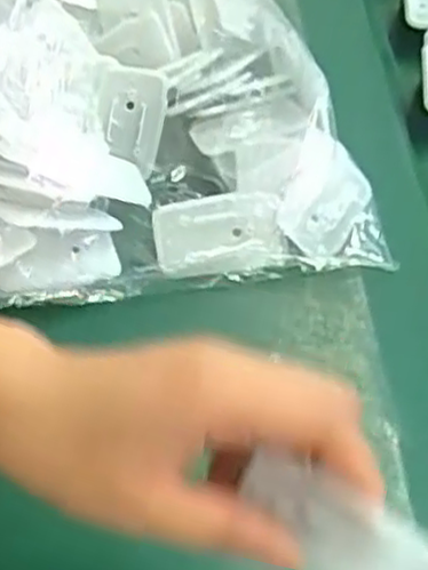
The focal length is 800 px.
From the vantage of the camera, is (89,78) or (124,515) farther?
(89,78)

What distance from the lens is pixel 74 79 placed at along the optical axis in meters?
0.482

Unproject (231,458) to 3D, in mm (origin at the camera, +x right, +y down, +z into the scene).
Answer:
(6, 58, 265)

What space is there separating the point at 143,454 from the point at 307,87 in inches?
12.35

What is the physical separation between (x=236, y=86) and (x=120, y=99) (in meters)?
0.072

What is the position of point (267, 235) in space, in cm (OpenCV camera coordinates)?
(2.8, -2.6, 45.4)

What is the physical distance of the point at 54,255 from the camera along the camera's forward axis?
16.48 inches

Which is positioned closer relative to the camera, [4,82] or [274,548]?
[274,548]

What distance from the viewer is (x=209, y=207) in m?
0.457

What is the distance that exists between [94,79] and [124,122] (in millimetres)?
31

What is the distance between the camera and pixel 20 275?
41.0cm

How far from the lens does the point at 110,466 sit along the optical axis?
23.4 centimetres

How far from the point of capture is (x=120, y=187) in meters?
0.457

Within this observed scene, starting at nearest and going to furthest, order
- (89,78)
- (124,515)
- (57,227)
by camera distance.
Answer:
1. (124,515)
2. (57,227)
3. (89,78)

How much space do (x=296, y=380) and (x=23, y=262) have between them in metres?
0.203

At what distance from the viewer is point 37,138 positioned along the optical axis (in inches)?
17.56

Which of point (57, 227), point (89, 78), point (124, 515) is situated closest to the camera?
point (124, 515)

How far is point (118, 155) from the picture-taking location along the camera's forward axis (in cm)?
47.8

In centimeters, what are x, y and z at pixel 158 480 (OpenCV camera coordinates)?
(-1.7, 6.0, 23.9)

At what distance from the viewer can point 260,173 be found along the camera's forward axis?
0.471 meters

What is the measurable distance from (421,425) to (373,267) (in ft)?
0.297

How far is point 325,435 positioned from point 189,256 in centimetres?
21.2

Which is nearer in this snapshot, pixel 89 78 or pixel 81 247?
pixel 81 247
